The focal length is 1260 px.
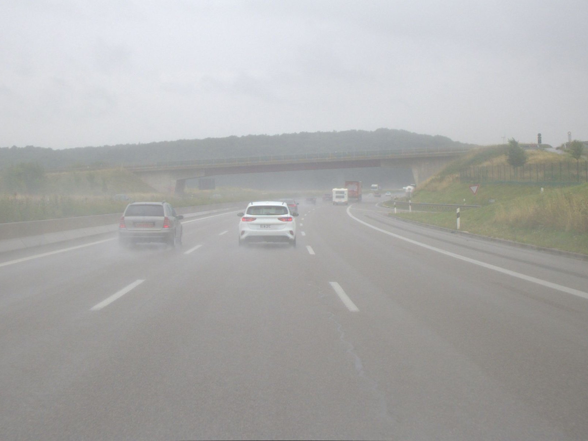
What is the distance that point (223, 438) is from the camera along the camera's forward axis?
8.00 meters

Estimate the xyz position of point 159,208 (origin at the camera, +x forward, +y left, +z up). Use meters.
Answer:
(35.83, 3.84, 0.32)

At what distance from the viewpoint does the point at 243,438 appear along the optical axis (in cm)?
801

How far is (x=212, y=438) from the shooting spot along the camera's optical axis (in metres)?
7.98

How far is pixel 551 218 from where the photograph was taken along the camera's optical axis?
54688 millimetres

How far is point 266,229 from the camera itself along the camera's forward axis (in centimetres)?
3742

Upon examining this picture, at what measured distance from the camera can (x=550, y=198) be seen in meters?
63.1

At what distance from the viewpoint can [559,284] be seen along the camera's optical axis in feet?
73.5

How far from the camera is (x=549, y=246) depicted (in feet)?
128

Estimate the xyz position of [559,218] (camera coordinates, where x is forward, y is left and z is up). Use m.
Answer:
(52.68, -11.08, 0.08)

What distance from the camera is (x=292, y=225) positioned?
37.4 meters

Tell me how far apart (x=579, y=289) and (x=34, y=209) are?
22.8 m

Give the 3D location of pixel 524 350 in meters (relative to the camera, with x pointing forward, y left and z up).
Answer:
(12.73, -2.33, -1.30)

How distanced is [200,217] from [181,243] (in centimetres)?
94

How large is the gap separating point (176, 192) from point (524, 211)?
2999 cm
